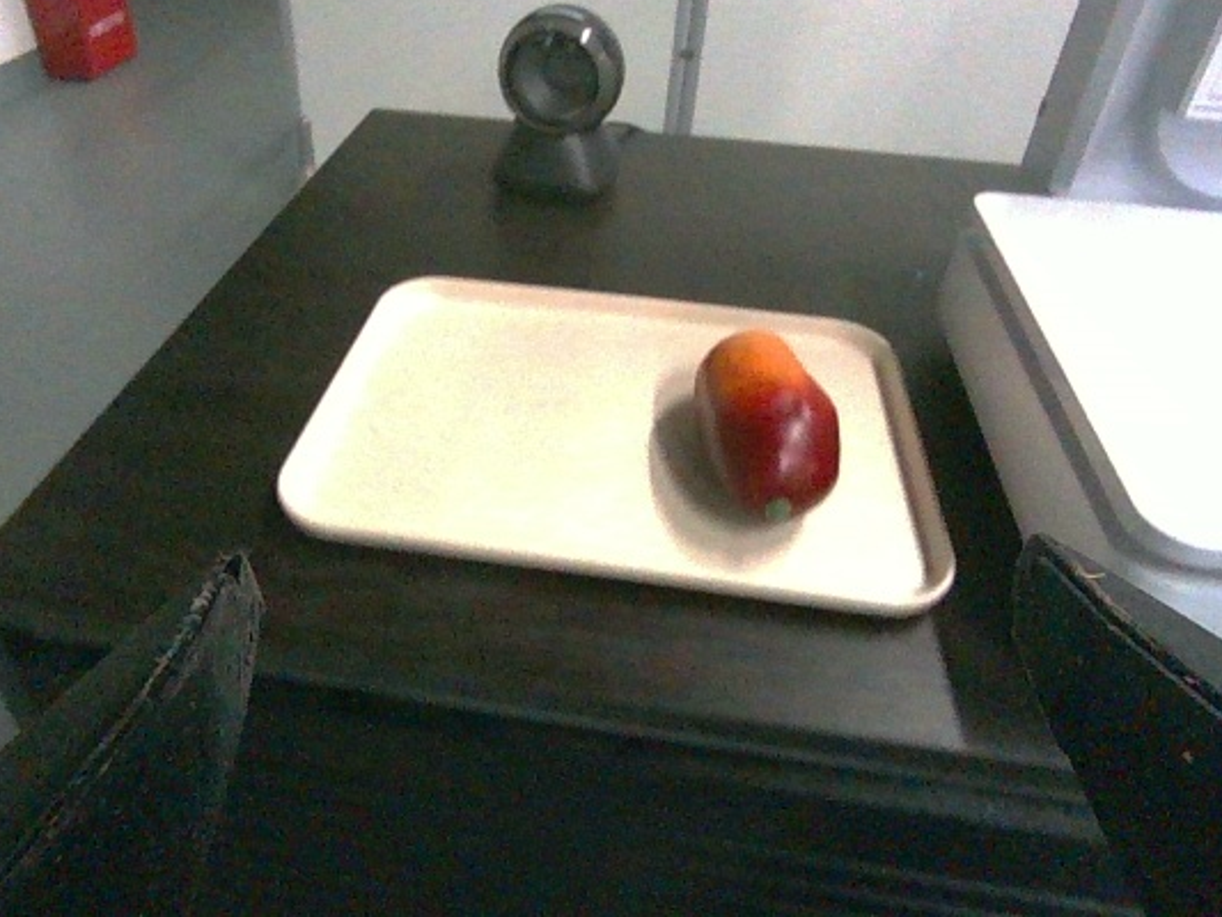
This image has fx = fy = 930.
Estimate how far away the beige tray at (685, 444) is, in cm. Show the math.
True size ≈ 30.2 cm
Edge pixels: (324, 396), (928, 477)
Size in pixels = √((928 − 324)² + (477 − 396)²) = 609 px
Depth = focal length × true size ÷ size in pixels = 930 × 30.2 ÷ 609 = 46.1 cm
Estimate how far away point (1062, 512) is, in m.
0.361
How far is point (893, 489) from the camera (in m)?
0.444
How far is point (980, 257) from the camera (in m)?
0.490
